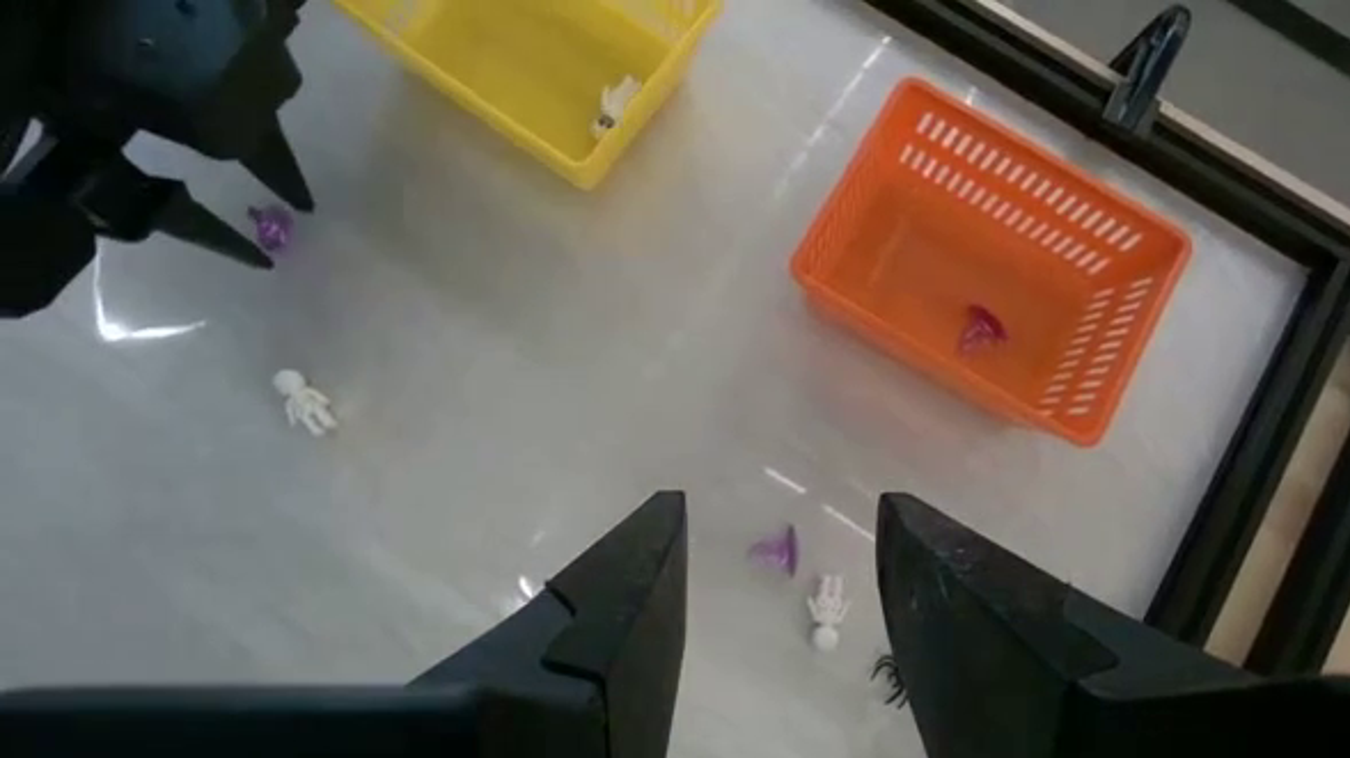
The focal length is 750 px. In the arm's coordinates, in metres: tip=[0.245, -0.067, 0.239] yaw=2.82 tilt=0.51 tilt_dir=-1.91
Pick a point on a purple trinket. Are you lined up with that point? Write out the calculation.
Purple trinket: at (771, 550)
Where the gripper would land: (745, 525)
Error right in the picture ~ 0.012 m
Error up in the picture ~ -0.012 m
Picture right, in the arm's axes = (cos(yaw), sin(yaw)) = (cos(2.82), sin(2.82)) = (-0.949, 0.316)
Picture up, in the arm's axes = (-sin(yaw), cos(yaw)) = (-0.316, -0.949)
Move = error right * picture right + error up * picture up = 0.012 * (-0.949, 0.316) + (-0.012) * (-0.316, -0.949) = (-0.008, 0.015) m
Goal = tip + move = (0.245, -0.067) + (-0.008, 0.015) = (0.237, -0.052) m
Distance to move = sqrt((-0.008)**2 + 0.015**2) = 0.017 m
Lined up (within 0.02 m)? 0.017 < 0.02, so yes
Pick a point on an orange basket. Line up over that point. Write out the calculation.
Orange basket: at (995, 253)
Where the gripper would land: (745, 525)
Error right in the picture ~ 0.130 m
Error up in the picture ~ 0.139 m
Picture right, in the arm's axes = (cos(yaw), sin(yaw)) = (cos(2.82), sin(2.82)) = (-0.949, 0.316)
Picture up, in the arm's axes = (-sin(yaw), cos(yaw)) = (-0.316, -0.949)
Move = error right * picture right + error up * picture up = 0.130 * (-0.949, 0.316) + 0.139 * (-0.316, -0.949) = (-0.167, -0.091) m
Goal = tip + move = (0.245, -0.067) + (-0.167, -0.091) = (0.078, -0.158) m
Distance to move = sqrt((-0.167)**2 + (-0.091)**2) = 0.190 m
Lined up before the move (within 0.02 m)? 0.190 >= 0.02, so no
